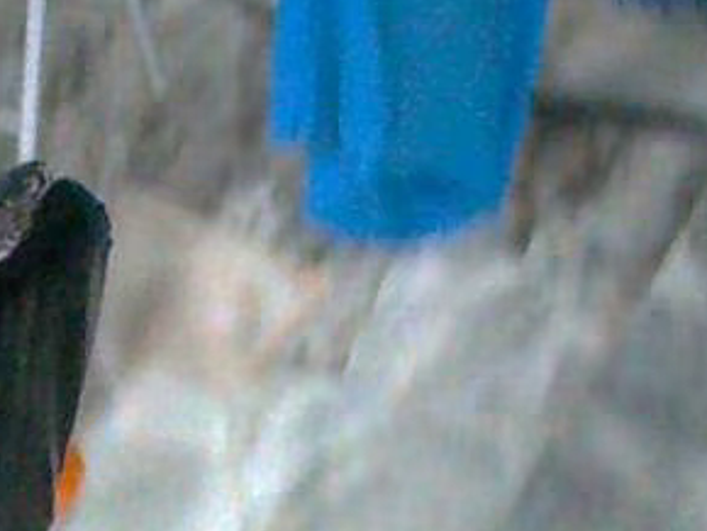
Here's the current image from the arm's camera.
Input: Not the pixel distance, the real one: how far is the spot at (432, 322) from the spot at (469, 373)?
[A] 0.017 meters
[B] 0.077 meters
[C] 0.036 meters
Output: B
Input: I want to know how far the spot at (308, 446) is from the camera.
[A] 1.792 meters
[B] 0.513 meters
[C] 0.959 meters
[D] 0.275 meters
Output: C
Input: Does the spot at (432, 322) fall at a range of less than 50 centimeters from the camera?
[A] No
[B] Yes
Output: A
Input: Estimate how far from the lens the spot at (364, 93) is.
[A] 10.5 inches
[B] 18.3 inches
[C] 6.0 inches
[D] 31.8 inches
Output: D
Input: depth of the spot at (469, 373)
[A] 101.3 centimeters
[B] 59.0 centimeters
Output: A
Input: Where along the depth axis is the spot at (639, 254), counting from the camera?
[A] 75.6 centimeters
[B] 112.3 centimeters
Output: B
